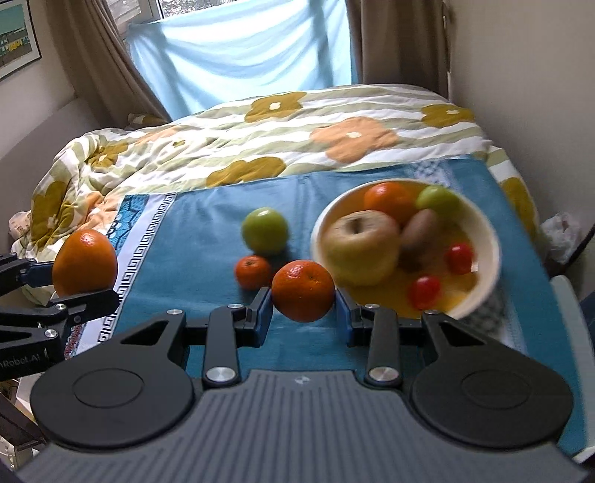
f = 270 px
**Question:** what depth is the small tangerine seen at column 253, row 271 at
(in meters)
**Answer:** 0.288 m

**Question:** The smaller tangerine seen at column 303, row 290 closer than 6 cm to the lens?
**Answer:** No

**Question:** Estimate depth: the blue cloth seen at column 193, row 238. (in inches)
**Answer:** 14.9 in

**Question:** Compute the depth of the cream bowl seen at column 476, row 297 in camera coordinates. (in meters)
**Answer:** 0.214 m

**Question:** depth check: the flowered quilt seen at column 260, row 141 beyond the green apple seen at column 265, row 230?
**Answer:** Yes

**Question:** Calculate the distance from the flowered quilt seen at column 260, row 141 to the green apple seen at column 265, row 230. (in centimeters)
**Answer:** 72.5 cm

